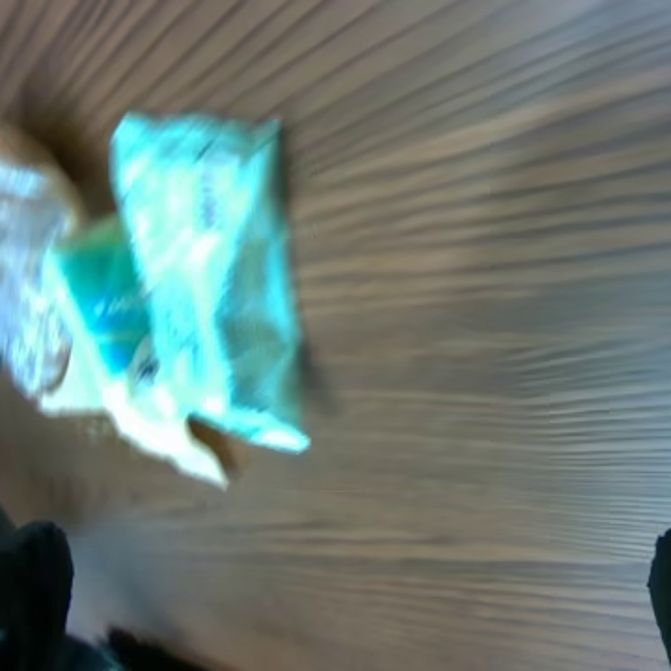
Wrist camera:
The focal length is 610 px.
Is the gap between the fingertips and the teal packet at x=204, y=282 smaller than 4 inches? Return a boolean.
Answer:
false
